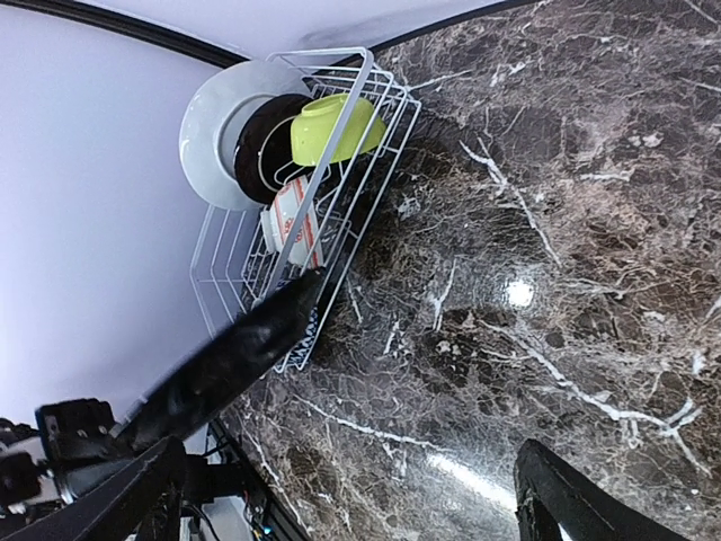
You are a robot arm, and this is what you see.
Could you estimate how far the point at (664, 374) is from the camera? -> 19.4 centimetres.
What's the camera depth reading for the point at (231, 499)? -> 64.6 centimetres.
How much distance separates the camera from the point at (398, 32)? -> 48.3 centimetres.
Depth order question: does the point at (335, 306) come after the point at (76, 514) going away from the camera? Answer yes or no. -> Yes.
